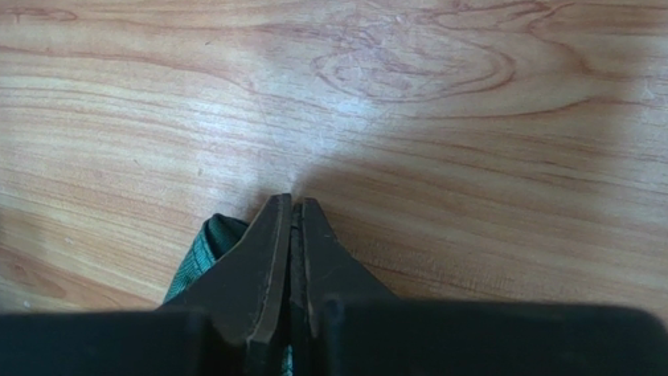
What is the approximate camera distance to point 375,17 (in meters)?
0.129

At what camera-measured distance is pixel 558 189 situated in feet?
0.418

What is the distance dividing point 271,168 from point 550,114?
0.071 meters

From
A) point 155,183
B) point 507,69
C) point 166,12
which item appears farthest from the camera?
point 155,183

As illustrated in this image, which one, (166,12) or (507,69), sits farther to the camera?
(166,12)

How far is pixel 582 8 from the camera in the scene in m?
0.113

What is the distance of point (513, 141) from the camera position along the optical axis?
0.127m

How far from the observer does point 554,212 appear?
5.09 inches

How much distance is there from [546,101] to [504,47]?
0.014m

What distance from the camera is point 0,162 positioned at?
197 mm

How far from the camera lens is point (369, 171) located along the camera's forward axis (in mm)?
143

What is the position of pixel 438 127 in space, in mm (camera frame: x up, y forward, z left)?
(14, 132, -24)

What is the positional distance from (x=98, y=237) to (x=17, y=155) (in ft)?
0.139

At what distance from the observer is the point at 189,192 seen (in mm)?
167

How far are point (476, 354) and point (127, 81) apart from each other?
0.152m

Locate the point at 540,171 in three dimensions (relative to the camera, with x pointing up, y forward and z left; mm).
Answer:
(4, 127, -45)

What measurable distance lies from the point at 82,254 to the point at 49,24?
3.14 inches

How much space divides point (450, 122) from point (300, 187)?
0.044 metres

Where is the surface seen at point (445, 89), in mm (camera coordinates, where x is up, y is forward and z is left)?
(22, 129, -25)

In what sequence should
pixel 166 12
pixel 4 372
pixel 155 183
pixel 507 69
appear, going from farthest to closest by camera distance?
pixel 155 183 → pixel 166 12 → pixel 507 69 → pixel 4 372

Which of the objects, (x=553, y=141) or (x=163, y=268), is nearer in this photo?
(x=553, y=141)

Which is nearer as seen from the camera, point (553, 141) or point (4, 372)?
point (4, 372)

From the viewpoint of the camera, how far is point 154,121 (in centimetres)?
16.4
